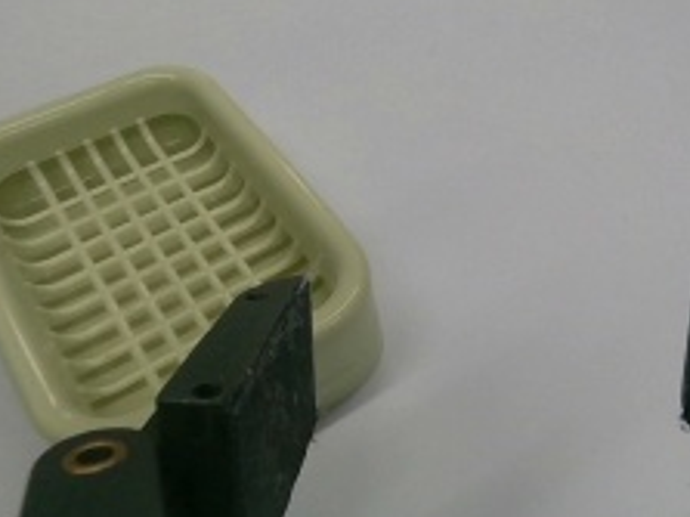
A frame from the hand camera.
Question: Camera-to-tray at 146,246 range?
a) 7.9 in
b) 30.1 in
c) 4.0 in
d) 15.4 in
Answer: a

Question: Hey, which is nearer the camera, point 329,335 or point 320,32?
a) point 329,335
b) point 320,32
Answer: a

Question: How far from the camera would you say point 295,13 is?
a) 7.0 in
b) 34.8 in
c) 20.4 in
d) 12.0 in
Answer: d

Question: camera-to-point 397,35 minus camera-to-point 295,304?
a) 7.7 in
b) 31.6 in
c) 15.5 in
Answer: a

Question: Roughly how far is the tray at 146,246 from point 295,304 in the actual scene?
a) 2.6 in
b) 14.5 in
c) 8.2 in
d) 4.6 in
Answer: d

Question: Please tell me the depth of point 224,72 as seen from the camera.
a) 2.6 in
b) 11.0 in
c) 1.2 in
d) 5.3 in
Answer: b

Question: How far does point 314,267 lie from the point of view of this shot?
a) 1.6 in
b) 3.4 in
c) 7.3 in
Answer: c

